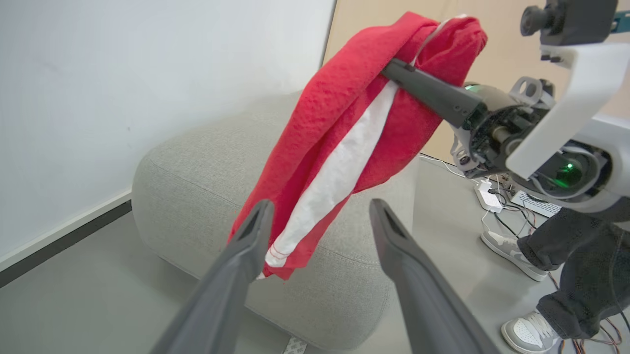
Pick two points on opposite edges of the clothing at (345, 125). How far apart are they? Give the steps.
Physical span ≈ 10.3 cm
Opposite edges: (306, 86), (394, 174)
Span in pixels = √((394 - 306)² + (174 - 86)²) = 124 px
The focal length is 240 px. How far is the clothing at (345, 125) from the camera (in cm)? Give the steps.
Distance from the camera = focal length · physical span / span in pixels = 240 · 10.3 / 124 = 19.9 cm
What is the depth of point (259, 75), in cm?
102.3
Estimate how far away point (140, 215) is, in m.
0.476
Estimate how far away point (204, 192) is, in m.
0.414
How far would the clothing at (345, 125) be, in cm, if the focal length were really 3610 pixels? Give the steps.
Distance from the camera = focal length · physical span / span in pixels = 3610 · 10.3 / 124 = 299.9 cm
